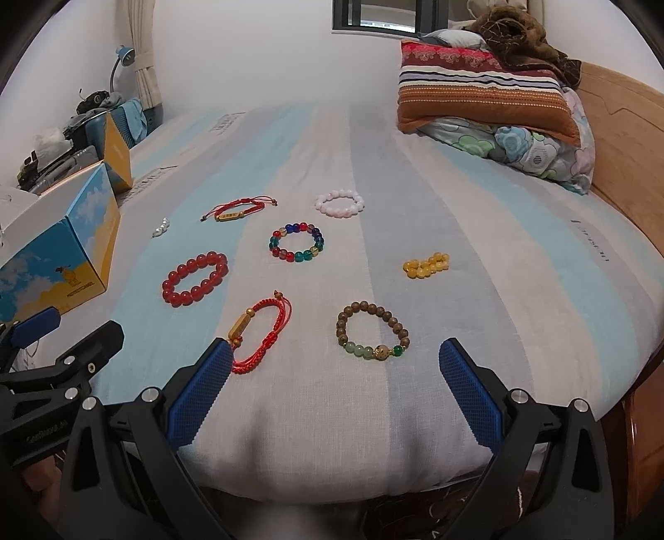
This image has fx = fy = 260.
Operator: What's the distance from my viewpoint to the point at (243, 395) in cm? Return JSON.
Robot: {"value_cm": 16.9}
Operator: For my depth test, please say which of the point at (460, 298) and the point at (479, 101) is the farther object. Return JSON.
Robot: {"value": "point at (479, 101)"}
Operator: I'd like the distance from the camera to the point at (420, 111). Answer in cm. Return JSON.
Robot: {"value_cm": 72.9}
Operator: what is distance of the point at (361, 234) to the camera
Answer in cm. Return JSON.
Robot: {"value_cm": 31.5}
